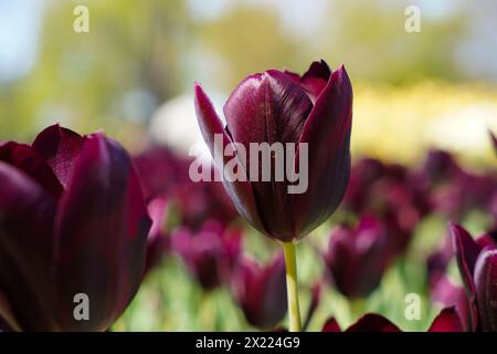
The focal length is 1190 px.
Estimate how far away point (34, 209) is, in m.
0.373
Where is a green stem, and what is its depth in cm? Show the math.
Position in the image: (292, 287)
Edges: (288, 242), (295, 331)
Apparent span = √((295 − 288)² + (331 − 242)²) = 89 px
Real span ≈ 3.2 cm
Depth = focal length × real span / apparent span = 1190 × 3.2 / 89 = 42.8 cm
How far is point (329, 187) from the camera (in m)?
0.431
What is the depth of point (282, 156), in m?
0.433
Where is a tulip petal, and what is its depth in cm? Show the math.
Position in the image: (99, 236)
Edges: (93, 329), (106, 138)
Apparent span = √((106 − 93)² + (329 − 138)²) = 191 px
Real span ≈ 6.0 cm
Depth = focal length × real span / apparent span = 1190 × 6.0 / 191 = 37.4 cm
